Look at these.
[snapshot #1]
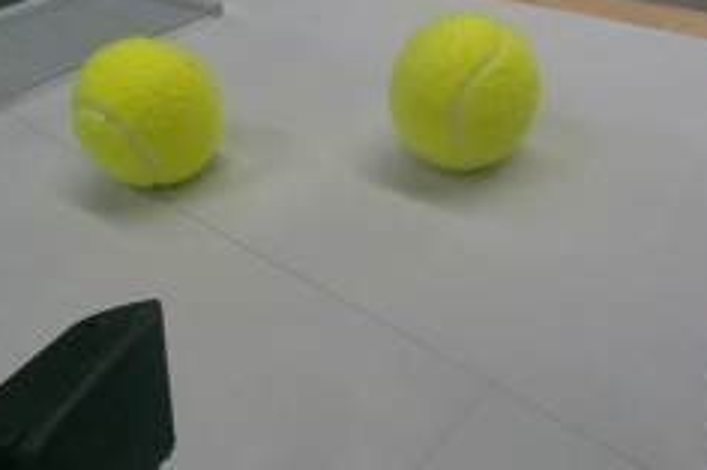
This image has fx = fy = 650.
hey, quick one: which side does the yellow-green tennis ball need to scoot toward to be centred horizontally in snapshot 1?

right

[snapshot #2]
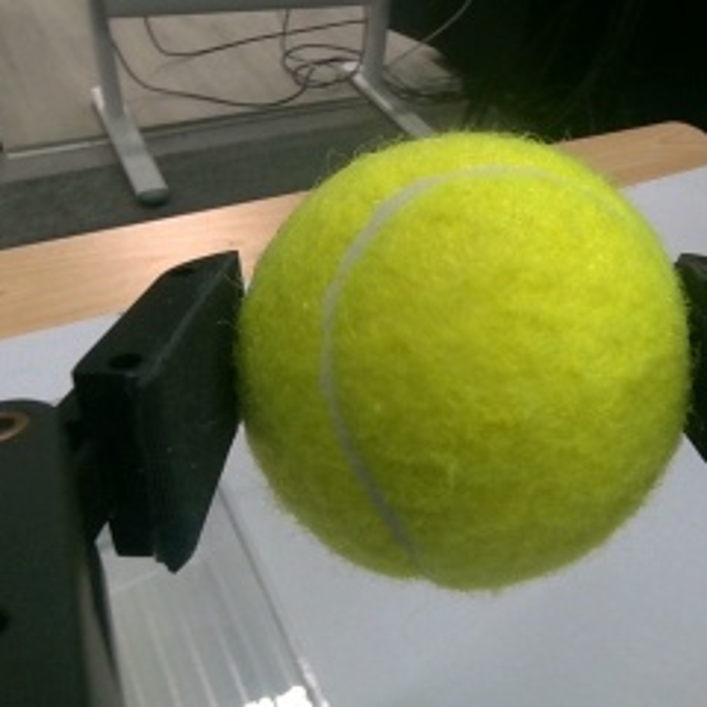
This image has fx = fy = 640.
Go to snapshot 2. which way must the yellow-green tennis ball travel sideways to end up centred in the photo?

left

